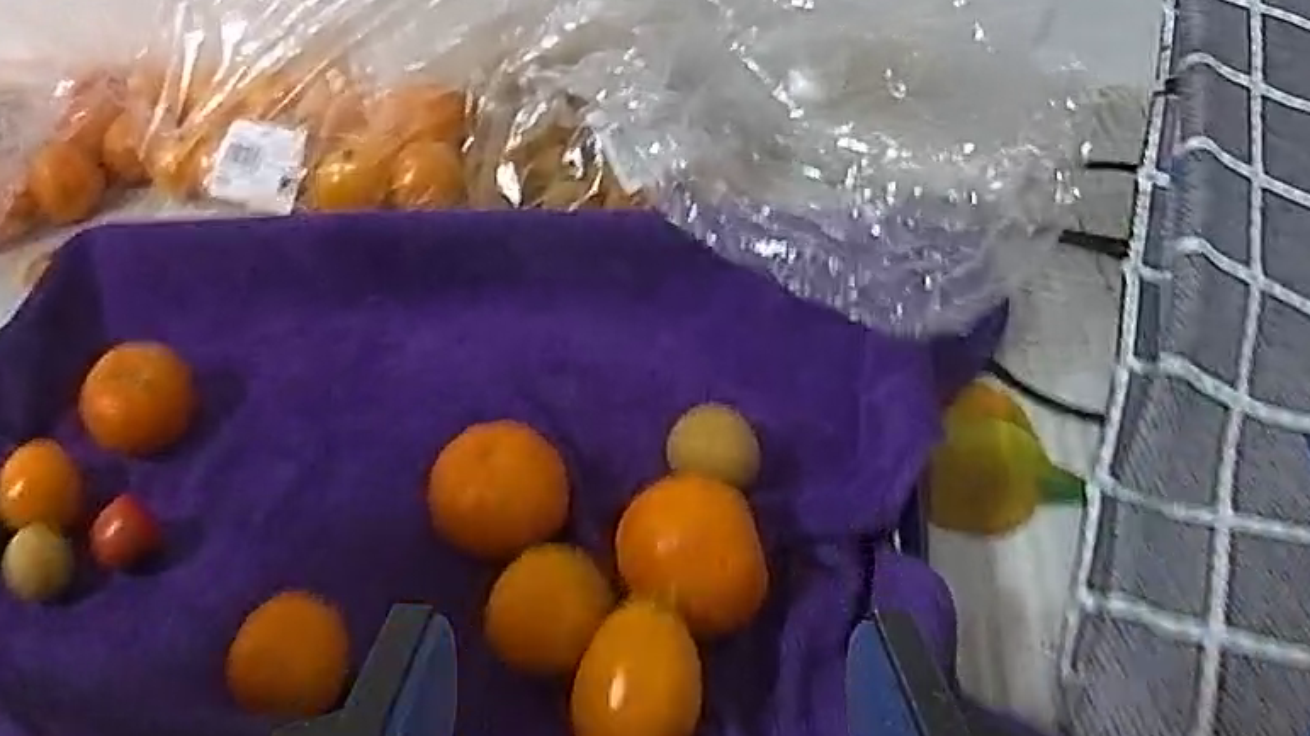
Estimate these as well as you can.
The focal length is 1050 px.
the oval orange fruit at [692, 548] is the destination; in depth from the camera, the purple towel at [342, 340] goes closer
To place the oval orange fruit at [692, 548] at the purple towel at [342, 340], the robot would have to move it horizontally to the left in the image.
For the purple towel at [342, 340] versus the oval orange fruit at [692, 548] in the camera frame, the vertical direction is up.
